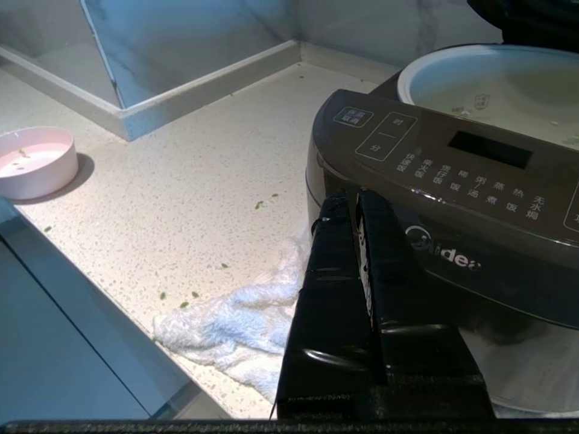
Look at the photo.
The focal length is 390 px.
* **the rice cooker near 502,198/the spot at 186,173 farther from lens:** The spot at 186,173.
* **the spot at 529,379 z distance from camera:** 205 millimetres.
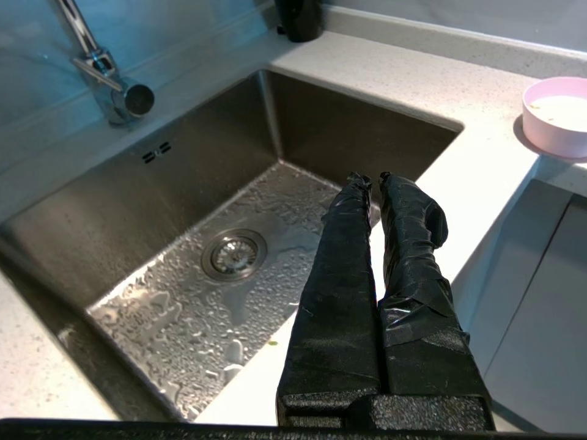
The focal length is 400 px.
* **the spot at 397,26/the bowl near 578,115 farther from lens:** The spot at 397,26.
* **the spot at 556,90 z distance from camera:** 478 millimetres.
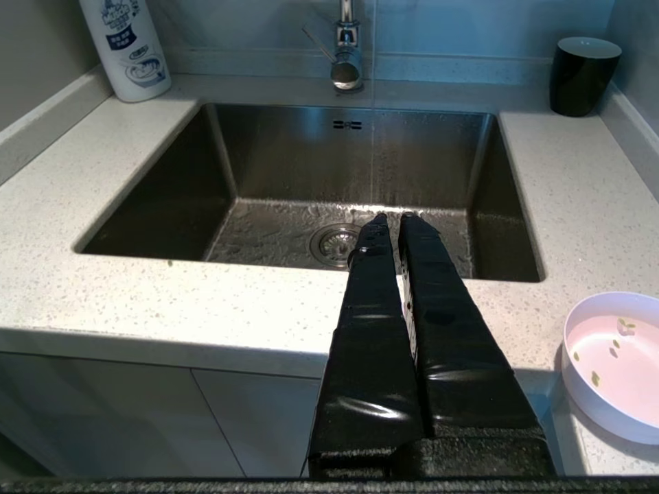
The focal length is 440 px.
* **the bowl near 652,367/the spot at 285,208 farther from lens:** The spot at 285,208.
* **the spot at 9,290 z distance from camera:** 457 millimetres.
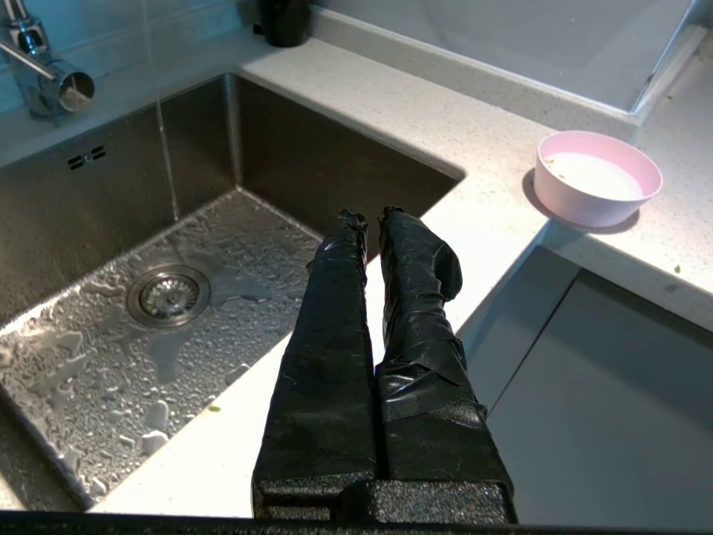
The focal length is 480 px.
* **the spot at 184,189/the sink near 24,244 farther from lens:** The spot at 184,189.
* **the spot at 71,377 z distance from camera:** 553 millimetres.
